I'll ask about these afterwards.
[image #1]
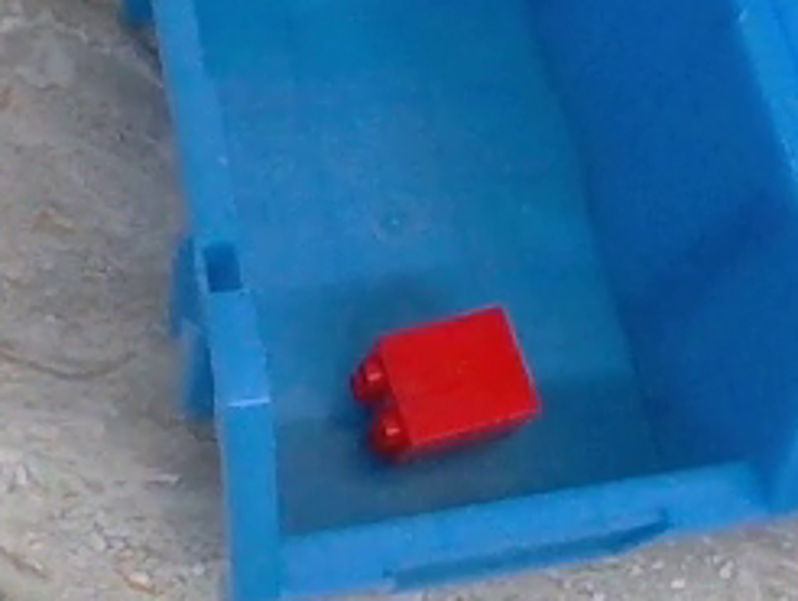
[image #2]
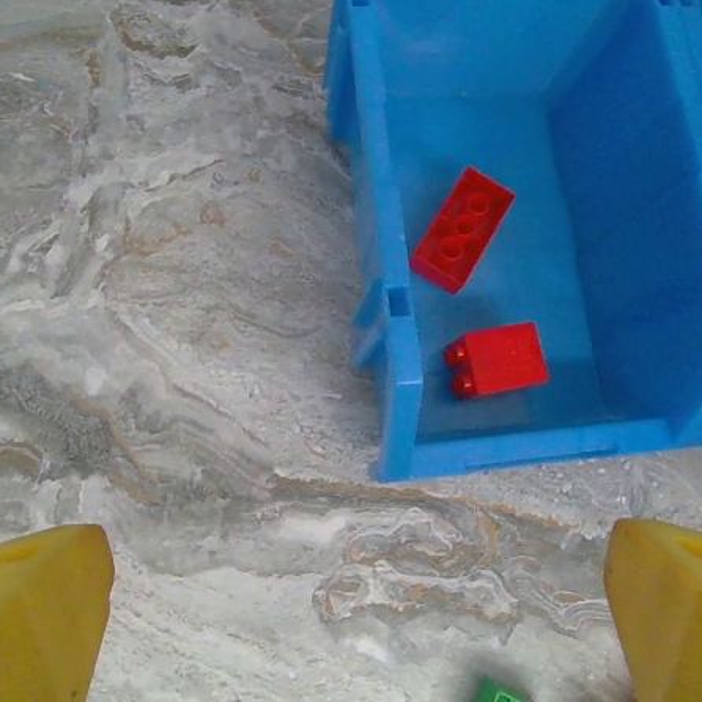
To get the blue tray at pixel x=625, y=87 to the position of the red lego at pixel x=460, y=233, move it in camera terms 7.5 centimeters to the left, 6.7 centimeters down and 4.3 centimeters forward.
